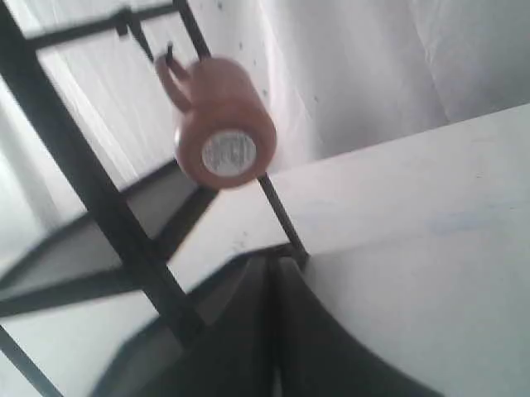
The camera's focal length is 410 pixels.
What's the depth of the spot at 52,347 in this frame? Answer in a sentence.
The distance from the camera to the spot at 52,347 is 61 cm.

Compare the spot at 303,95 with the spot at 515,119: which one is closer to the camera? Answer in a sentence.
When the spot at 303,95 and the spot at 515,119 are compared by distance to the camera, the closer is the spot at 515,119.

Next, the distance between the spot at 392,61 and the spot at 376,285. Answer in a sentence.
A straight line from the spot at 392,61 to the spot at 376,285 would be 48 cm long.

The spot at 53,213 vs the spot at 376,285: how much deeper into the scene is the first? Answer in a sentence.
How much farther the spot at 53,213 is than the spot at 376,285 from the camera: 75 cm.

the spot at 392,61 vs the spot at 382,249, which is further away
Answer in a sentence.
For the spot at 392,61 versus the spot at 382,249, the deeper object is the spot at 392,61.

